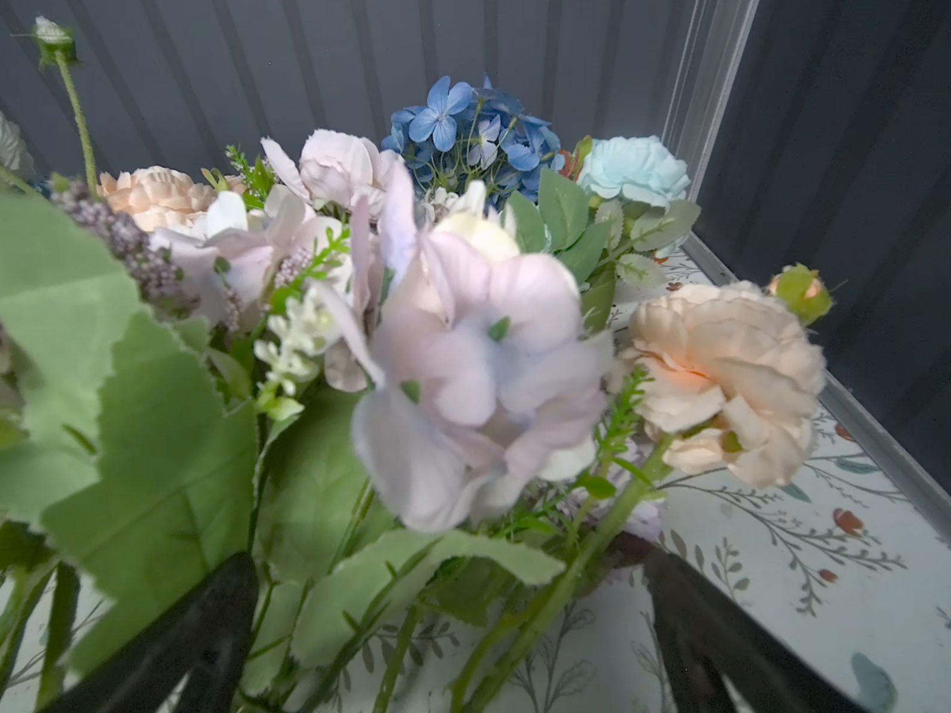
1. Suppose the green stem near <395, 666> is moved to where the thick pale-green flower stem near <58, 55> now sits. Which way does it go in the image, left or right?
left
2. If the left side of the image is trimmed away right up to the gripper, is the thick pale-green flower stem near <58, 55> removed?
yes
3. Pulled directly away from the camera, would the green stem near <395, 666> lead the way ahead of the thick pale-green flower stem near <58, 55>?
no
4. Which is nearer to bumping into the top border of the picture: the green stem near <395, 666> or the thick pale-green flower stem near <58, 55>?
the thick pale-green flower stem
